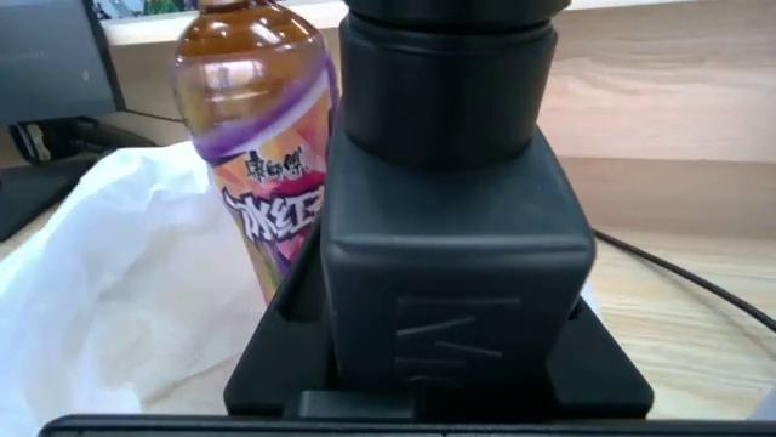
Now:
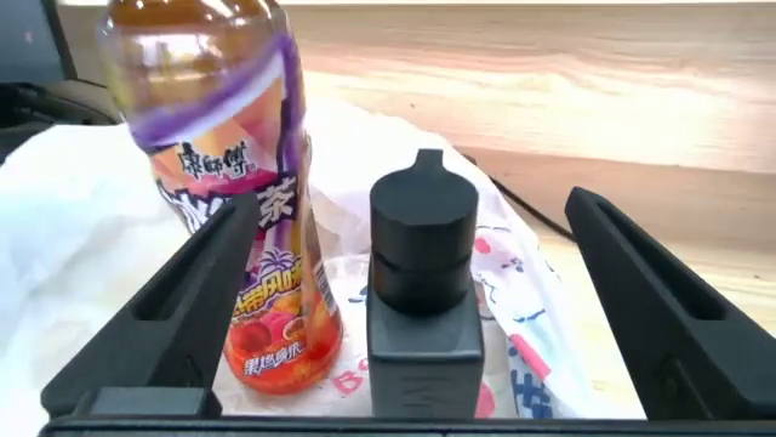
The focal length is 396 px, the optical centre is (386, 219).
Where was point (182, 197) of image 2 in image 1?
[246, 200]
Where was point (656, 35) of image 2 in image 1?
[670, 34]
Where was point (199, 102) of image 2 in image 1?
[259, 116]
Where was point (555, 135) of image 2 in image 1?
[576, 137]
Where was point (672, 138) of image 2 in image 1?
[694, 133]
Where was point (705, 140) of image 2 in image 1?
[728, 133]
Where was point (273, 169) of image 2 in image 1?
[323, 170]
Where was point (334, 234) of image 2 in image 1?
hidden
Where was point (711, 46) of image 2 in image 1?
[727, 40]
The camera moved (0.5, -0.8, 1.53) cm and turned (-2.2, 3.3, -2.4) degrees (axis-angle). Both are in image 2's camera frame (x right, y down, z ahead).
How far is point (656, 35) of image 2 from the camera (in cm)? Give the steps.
In image 1: (670, 34)
Lens distortion: small
With the camera's turn undone = (670, 34) rotated by (2.2, -3.3, 2.4) degrees = (649, 34)
Disparity in x = 649 - 656 = -7 px, too small to triangulate
Depth ~ 33.2 cm
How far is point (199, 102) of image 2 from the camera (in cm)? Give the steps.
In image 1: (259, 116)
Lens distortion: small
With the camera's turn undone = (259, 116) rotated by (2.2, -3.3, 2.4) degrees = (237, 91)
Disparity in x = 237 - 199 = 38 px
Pixels from centre = 237 - 386 = -149 px
Depth = (focal length * move right - pixels from centre * move ahead) / disparity = (396 * 0.5 - (-149) * 1.53) / 38 = (198 - (-227.97)) / 38 = 425.97 / 38 = 11.2 cm
